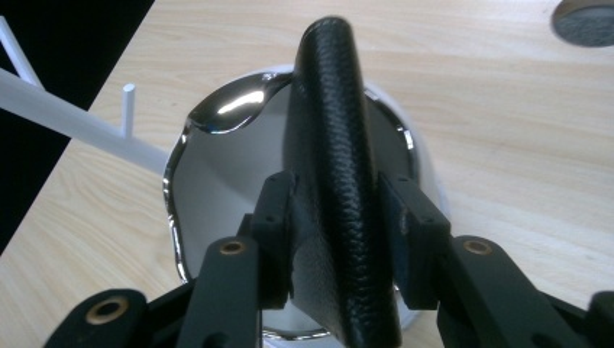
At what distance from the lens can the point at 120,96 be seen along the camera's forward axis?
43.3 centimetres

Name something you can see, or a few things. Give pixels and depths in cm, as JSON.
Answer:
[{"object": "pegged post", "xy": [71, 121], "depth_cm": 20.5}, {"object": "black leather wallet", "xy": [327, 102], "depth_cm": 9.1}, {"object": "small round grey disc", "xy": [584, 22], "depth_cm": 21.4}]

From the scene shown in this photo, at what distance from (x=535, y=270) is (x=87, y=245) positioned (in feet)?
1.34

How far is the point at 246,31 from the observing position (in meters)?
0.36

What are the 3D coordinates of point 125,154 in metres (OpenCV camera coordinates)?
(-0.139, -0.015, 0.240)

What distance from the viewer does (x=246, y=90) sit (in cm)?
13.9

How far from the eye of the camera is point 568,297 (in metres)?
0.16

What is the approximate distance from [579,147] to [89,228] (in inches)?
17.64

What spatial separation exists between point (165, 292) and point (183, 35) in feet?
1.07

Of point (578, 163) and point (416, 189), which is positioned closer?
point (416, 189)

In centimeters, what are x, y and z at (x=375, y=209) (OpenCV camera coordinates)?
(1.9, 1.0, 8.7)

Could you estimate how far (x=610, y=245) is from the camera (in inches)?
6.21

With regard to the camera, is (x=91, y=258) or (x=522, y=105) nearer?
(x=522, y=105)

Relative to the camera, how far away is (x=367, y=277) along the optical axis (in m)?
0.08

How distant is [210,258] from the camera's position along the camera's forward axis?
0.221 ft

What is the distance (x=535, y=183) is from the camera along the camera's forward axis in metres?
0.18

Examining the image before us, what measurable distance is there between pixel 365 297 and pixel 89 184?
0.42 meters

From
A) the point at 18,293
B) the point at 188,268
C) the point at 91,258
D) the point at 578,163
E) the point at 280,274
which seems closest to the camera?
the point at 280,274
